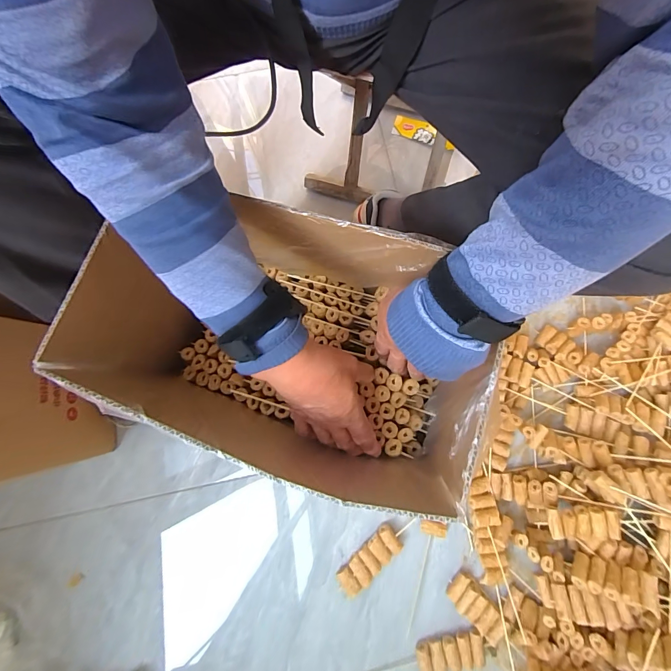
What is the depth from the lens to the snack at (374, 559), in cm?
53.5
